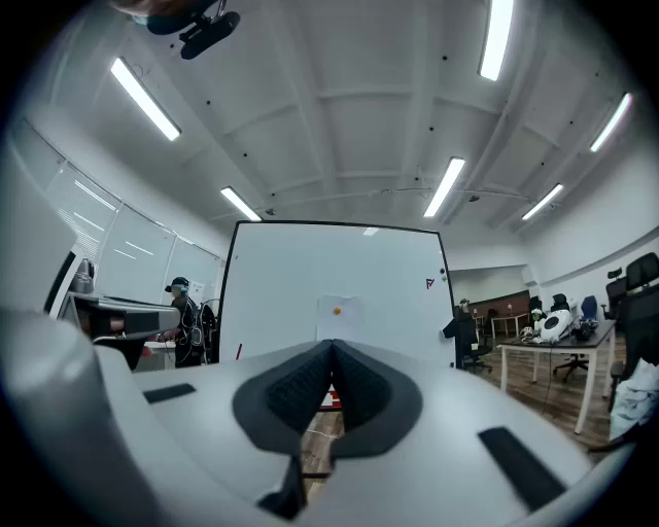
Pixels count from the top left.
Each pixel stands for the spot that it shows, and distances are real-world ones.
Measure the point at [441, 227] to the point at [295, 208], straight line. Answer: Approximately 14.3 ft
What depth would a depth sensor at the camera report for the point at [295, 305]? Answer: Approximately 2.2 ft
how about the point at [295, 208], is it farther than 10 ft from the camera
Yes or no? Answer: Yes
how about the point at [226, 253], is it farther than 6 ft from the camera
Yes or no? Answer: Yes
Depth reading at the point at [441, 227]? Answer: Approximately 13.5 ft
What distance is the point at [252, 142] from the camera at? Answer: Approximately 7.1 ft
